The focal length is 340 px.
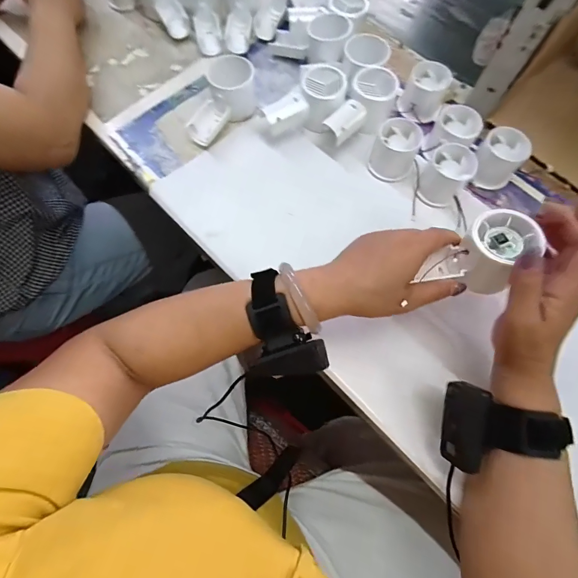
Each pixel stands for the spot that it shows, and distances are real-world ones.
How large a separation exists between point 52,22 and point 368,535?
77.2 cm

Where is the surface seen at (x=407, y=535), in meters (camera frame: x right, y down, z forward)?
(0.143, 0.298, 0.410)

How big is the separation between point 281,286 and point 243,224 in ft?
0.581

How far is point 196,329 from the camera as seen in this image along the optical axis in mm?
291

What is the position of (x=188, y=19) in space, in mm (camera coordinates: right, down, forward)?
(-149, -401, 506)

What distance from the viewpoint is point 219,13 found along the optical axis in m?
0.493

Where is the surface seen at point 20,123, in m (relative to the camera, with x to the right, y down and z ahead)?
(-0.307, -0.189, 0.388)

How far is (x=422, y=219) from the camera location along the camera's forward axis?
0.412 metres

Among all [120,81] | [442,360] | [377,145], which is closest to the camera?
[442,360]

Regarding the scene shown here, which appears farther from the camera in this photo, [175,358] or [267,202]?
[267,202]

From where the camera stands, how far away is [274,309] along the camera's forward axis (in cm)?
28.3

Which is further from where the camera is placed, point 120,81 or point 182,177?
point 120,81

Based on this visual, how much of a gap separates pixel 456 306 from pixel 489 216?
11.8 cm

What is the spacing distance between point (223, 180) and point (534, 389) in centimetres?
39.8

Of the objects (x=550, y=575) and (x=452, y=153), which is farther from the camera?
(x=452, y=153)

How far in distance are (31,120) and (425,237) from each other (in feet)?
1.496

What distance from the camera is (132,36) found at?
513mm

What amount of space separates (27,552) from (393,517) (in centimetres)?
41.2

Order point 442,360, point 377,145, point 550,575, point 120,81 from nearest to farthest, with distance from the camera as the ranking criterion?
point 550,575 → point 442,360 → point 377,145 → point 120,81

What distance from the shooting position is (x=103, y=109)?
0.468 m

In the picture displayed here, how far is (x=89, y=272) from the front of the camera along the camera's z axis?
1.916 feet

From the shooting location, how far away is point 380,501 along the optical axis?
446 mm

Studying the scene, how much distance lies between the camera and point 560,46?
52.6 cm
